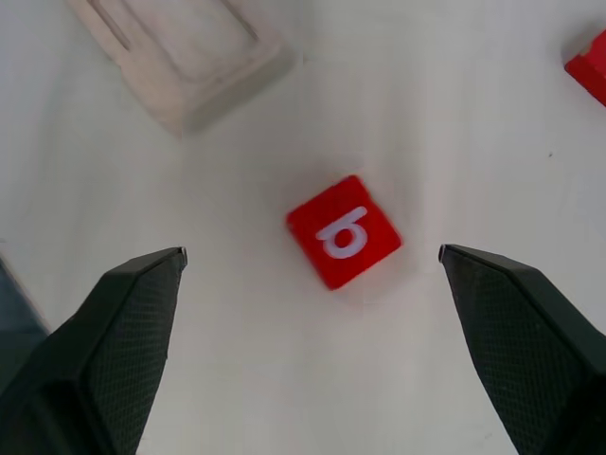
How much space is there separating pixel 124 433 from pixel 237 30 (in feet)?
0.533

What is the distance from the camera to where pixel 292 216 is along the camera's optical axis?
143mm

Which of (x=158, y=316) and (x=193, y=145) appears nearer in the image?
(x=158, y=316)

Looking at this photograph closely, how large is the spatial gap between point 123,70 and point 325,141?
9.7 cm

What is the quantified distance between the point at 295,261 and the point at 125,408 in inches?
3.46

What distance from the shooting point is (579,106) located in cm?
16.3

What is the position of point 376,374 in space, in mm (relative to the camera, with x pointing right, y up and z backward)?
(28, -53, -134)

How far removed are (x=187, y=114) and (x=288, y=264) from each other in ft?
0.259

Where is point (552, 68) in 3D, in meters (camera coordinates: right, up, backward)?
(0.116, 0.072, -0.168)

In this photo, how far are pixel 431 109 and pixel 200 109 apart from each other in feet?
0.329

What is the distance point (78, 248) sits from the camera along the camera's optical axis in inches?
6.19

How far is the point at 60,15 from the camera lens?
0.174m

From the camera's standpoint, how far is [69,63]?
168mm

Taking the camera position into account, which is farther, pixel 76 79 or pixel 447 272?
pixel 76 79

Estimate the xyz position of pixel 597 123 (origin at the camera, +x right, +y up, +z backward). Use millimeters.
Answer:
(130, 45, -161)

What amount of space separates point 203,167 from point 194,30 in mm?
67

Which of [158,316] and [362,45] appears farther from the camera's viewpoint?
[362,45]

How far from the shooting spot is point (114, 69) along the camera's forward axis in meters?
0.167

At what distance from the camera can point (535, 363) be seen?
0.213 feet

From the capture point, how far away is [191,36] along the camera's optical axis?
6.68 inches

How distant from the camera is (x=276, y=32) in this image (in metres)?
0.170
